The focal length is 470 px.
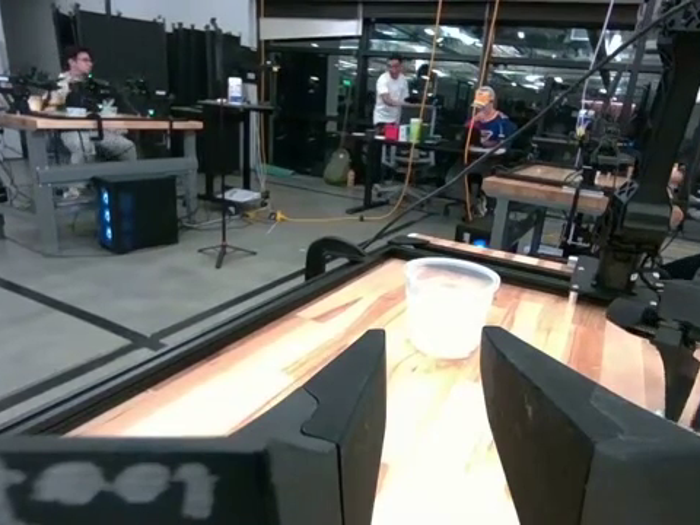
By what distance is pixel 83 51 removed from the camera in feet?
9.938

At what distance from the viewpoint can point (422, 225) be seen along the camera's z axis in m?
3.602

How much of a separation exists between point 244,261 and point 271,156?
8.241 feet

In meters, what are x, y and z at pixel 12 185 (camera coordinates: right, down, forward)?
(-2.301, -0.524, 3.452)

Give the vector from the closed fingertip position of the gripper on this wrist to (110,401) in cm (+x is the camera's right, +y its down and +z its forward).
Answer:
(-21.4, 9.3, 29.1)

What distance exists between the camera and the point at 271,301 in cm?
59.2

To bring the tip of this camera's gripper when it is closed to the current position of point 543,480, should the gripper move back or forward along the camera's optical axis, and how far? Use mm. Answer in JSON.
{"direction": "back", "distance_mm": 37}

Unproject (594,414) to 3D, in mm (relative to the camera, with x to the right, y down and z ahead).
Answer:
(34, 21, 63)

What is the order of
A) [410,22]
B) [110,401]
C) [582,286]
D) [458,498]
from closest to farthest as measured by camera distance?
[458,498], [110,401], [582,286], [410,22]

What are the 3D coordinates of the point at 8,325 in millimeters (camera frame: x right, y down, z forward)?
(-1504, 282, 2224)

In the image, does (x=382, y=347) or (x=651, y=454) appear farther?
(x=382, y=347)

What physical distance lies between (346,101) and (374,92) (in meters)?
0.312

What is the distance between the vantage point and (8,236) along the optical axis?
339.0cm

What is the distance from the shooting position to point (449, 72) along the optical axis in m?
4.406

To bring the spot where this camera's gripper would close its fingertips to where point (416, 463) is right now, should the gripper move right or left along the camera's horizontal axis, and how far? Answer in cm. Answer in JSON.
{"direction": "right", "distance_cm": 2.9}

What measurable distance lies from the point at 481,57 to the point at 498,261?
4.042 metres

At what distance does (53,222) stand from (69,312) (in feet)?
3.310

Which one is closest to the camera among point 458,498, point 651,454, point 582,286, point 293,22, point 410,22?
point 651,454

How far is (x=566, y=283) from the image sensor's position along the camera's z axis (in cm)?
71.4

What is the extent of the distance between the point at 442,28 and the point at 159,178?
293.0cm

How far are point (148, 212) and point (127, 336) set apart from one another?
1267mm

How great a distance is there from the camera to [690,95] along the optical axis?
0.540 metres

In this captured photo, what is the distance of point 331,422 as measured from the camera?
6.5 cm

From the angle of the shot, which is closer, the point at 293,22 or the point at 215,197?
the point at 215,197

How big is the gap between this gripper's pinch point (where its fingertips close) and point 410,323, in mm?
419

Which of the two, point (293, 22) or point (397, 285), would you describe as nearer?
point (397, 285)

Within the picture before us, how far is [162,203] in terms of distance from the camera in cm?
326.2
